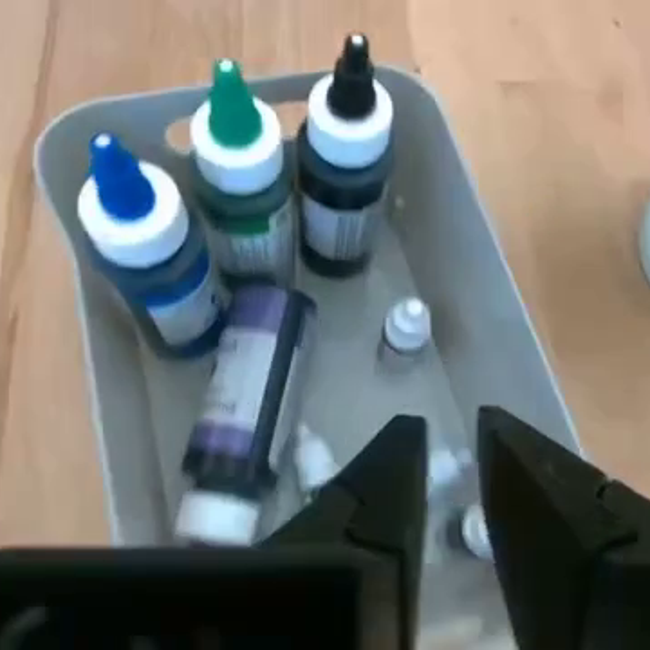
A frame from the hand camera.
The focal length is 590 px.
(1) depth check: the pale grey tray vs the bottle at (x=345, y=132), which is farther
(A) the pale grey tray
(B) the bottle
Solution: A
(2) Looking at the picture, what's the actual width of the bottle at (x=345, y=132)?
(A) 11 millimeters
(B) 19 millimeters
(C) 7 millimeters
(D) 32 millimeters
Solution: D
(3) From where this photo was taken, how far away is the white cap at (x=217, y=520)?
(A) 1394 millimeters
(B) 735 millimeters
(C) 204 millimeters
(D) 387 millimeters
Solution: C
